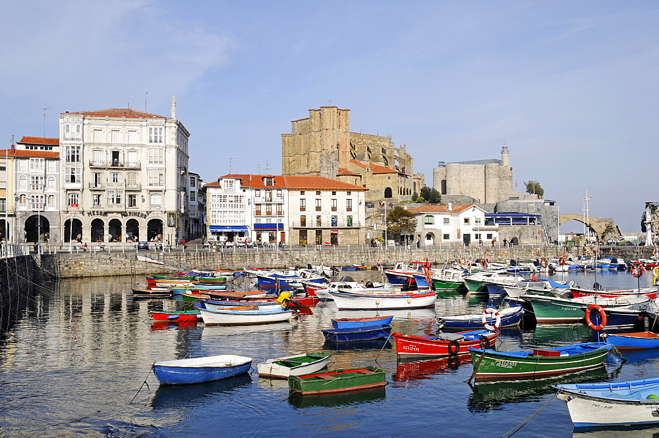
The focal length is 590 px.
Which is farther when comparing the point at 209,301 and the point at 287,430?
the point at 209,301

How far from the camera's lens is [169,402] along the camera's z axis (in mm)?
20516

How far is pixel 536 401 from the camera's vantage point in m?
20.9

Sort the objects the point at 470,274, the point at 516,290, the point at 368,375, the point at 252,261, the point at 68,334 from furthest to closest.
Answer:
1. the point at 252,261
2. the point at 470,274
3. the point at 516,290
4. the point at 68,334
5. the point at 368,375

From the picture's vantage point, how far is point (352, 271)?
72125 mm

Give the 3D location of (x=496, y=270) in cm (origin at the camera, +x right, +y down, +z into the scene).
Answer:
(1812, 558, 6406)

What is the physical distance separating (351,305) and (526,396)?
19.6m

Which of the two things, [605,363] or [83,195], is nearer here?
[605,363]

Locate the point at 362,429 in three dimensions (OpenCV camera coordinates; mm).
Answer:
(1002, 6458, 18141)

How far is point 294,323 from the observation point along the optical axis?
36469 millimetres

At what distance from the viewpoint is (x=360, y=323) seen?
102 feet

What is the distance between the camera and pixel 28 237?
7694 cm

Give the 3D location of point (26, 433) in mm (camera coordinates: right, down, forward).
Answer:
(-8974, 6347, 17500)

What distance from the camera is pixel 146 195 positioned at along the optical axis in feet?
254

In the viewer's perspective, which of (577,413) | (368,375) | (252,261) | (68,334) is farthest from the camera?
(252,261)

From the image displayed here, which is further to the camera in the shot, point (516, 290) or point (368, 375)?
point (516, 290)

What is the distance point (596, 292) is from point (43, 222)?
66765 millimetres

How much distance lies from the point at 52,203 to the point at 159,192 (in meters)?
13.4

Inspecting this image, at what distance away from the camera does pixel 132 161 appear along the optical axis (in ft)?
253

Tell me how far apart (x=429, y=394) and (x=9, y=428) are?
45.3ft

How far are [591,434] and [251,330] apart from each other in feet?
65.7

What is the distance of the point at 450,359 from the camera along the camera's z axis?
26.3 metres

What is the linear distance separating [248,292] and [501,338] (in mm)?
18531
